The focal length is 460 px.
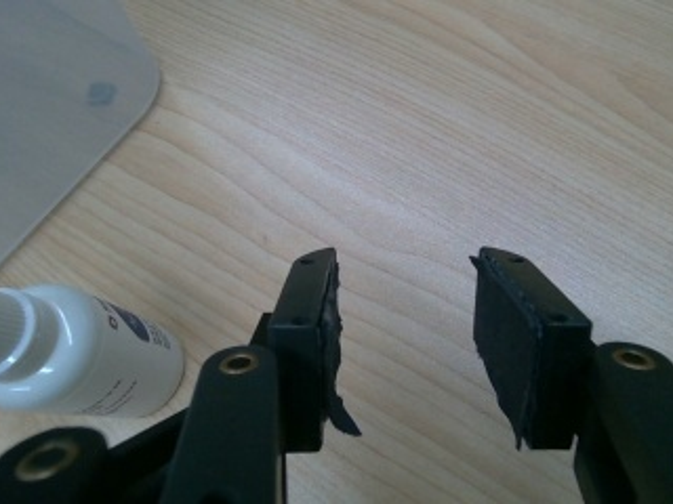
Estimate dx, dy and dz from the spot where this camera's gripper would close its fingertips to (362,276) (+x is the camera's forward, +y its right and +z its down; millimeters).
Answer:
(48, -8, 2)

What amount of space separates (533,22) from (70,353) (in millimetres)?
208

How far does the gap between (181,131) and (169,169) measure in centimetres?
1.8

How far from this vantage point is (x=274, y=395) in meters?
0.062

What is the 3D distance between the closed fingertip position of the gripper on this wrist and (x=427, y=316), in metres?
0.045

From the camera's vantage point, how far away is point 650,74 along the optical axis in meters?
0.173

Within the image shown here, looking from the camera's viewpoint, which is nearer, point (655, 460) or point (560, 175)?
point (655, 460)

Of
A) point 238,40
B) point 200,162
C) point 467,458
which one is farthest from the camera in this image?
point 238,40

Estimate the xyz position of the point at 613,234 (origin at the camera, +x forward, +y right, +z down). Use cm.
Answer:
(15.2, 9.7, -0.6)

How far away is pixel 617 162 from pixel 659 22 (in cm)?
7.4

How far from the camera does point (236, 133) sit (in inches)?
7.48

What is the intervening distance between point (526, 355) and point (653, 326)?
0.320 ft

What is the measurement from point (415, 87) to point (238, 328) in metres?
0.118

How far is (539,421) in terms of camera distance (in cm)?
7.2

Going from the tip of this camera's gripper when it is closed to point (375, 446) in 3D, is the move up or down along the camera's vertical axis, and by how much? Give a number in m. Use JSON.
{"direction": "down", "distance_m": 0.053}

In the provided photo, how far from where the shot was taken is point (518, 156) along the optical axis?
168mm

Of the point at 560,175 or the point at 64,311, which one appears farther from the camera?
the point at 560,175

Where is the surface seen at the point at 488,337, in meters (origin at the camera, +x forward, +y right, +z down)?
(0.093, 0.032, 0.018)

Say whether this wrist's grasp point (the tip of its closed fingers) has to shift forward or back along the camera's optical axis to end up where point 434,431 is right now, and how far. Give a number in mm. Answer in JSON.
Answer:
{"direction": "forward", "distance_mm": 27}

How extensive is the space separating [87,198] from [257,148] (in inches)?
2.76

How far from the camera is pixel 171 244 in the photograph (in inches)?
6.89

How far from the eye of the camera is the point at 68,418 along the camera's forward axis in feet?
0.512

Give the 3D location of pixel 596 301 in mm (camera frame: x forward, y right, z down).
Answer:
(145, 86, 16)

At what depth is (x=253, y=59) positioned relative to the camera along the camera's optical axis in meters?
0.204

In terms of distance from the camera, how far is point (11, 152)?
0.202m

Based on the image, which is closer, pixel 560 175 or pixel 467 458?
pixel 467 458

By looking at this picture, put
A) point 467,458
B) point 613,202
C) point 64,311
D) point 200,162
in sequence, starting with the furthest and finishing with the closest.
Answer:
point 200,162 > point 613,202 > point 467,458 > point 64,311
